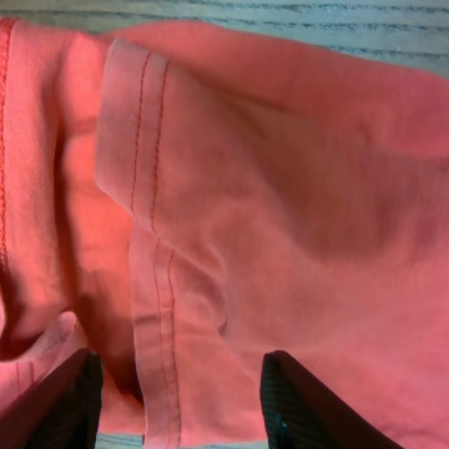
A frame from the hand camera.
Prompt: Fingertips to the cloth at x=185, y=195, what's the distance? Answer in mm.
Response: about 74 mm

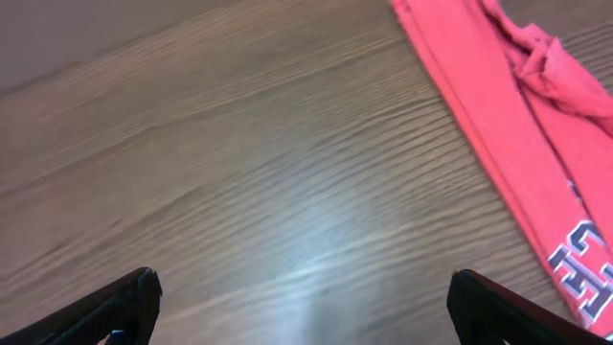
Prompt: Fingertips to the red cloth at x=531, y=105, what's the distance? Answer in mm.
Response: about 338 mm

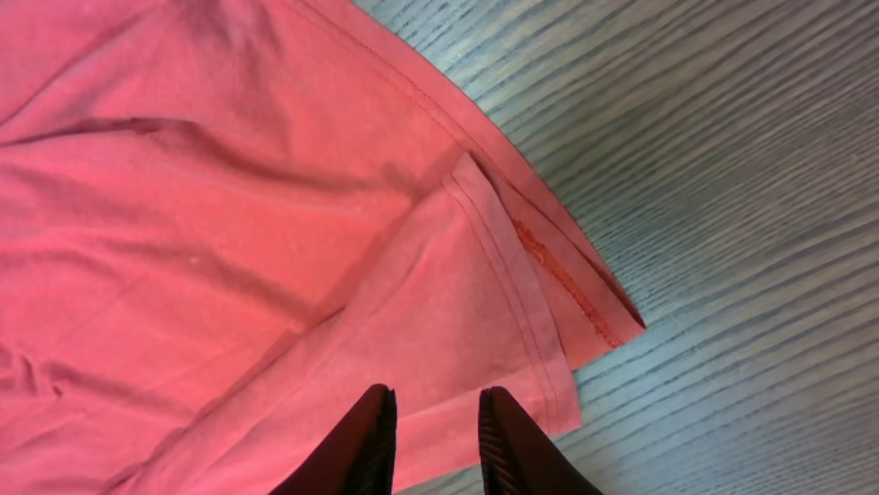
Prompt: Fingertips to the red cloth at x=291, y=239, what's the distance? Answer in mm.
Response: about 173 mm

